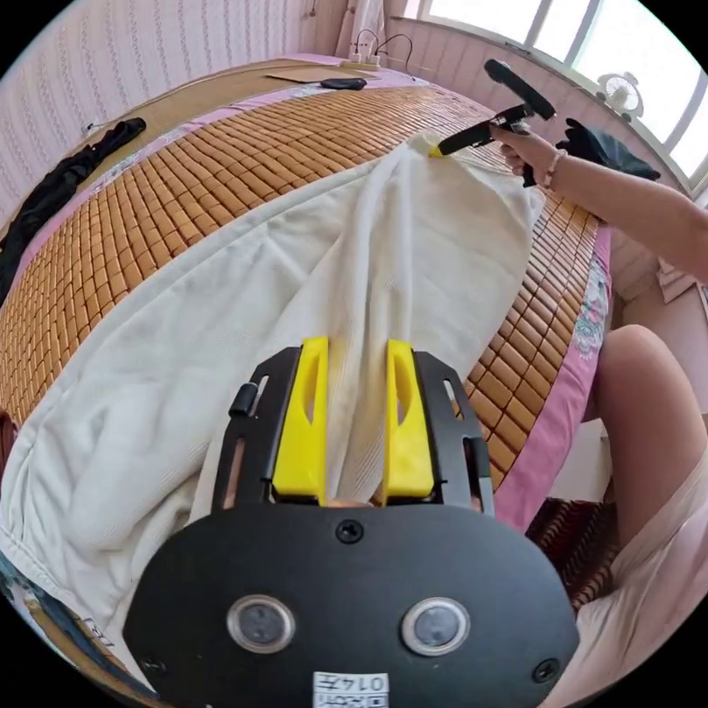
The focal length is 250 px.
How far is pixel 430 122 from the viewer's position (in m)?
0.487

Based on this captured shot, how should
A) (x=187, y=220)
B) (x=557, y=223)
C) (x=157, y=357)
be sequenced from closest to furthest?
(x=157, y=357) → (x=187, y=220) → (x=557, y=223)

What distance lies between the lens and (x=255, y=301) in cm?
24.5

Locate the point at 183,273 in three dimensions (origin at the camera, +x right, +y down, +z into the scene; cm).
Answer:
(-20.1, -9.1, 24.0)

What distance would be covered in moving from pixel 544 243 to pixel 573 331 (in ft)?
0.602

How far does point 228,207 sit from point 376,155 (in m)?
0.298

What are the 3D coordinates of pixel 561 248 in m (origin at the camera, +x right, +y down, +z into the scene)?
(0.412, -0.203, 0.356)

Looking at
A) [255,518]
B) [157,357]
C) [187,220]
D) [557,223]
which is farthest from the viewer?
[557,223]

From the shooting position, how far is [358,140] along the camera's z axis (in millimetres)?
400

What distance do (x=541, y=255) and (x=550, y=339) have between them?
0.561 ft

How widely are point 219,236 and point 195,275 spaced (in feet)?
0.198

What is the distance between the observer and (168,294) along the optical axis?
0.743 ft

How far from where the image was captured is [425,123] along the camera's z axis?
0.480 metres

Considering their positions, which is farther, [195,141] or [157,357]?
[195,141]

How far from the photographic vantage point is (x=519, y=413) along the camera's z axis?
238 millimetres

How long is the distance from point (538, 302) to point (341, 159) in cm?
41.4

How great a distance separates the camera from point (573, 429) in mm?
251

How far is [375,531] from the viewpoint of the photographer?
0.048 meters

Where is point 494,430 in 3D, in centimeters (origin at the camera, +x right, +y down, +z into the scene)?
(14.6, 8.2, 22.9)

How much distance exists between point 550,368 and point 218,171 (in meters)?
0.621

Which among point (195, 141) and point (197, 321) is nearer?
point (197, 321)

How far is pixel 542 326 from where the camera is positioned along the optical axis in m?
0.283

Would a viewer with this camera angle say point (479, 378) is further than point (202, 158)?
No
